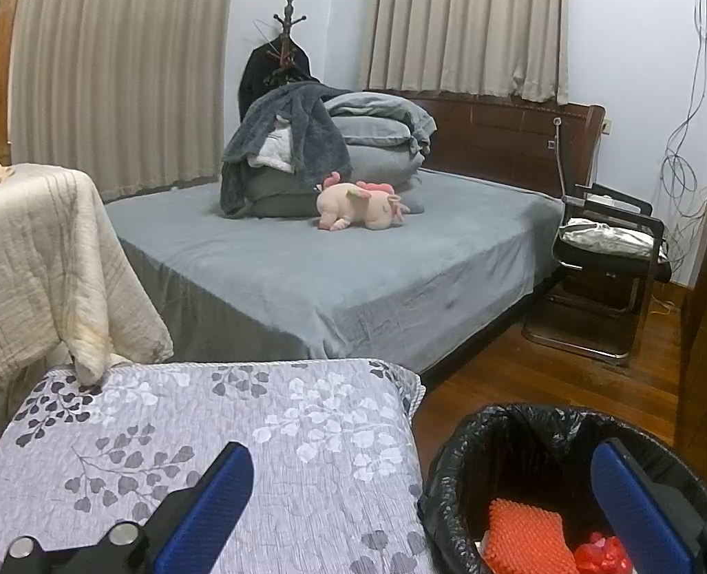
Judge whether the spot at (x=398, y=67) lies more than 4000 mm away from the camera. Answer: No
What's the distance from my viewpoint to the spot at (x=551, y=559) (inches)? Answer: 13.0 in
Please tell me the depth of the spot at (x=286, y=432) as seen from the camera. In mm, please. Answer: 475 mm
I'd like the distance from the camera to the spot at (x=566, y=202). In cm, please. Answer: 138.1 cm
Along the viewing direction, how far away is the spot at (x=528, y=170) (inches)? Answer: 90.8 in
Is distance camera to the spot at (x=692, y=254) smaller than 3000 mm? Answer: Yes
